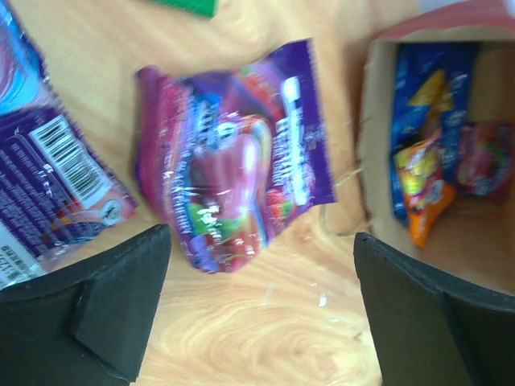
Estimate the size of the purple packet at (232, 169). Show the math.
Physical span ≈ 11.7 cm
Opposite edges: (218, 72), (247, 262)
Span in the image = √((247 - 218)² + (262 - 72)²) = 192 px
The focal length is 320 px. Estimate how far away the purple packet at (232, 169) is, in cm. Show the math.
Distance from the camera = focal length · physical span / span in the image = 320 · 11.7 / 192 = 19.5 cm
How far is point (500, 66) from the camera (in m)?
0.44
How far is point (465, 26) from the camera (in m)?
0.28
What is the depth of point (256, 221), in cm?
20.4
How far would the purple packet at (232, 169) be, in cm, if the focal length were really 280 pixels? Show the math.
Distance from the camera = focal length · physical span / span in the image = 280 · 11.7 / 192 = 17.1 cm
